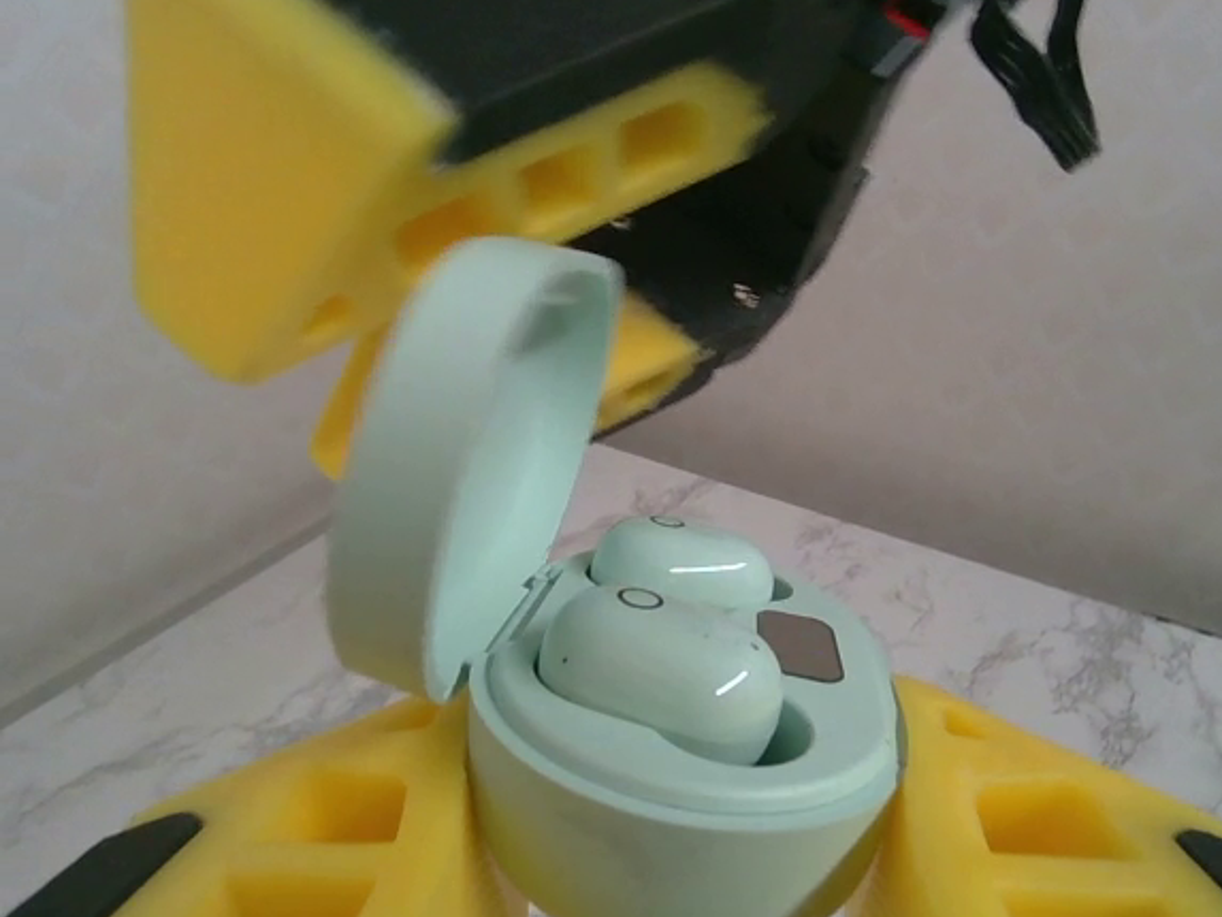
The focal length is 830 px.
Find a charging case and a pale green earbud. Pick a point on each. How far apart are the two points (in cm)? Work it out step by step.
Charging case: pixel (670, 854), depth ≈ 5.8 cm
Pale green earbud: pixel (636, 655), depth ≈ 6.7 cm
Gap across the image ≈ 1.2 cm
Depth gap = 6.7 - 5.8 = 0.9 cm
Straight-line distance = √(gap across the image² + depth gap²) = √(1.2² + 0.9²) = 1.5 cm
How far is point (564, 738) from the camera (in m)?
0.062
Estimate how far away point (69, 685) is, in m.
0.533
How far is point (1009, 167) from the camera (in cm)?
61.7
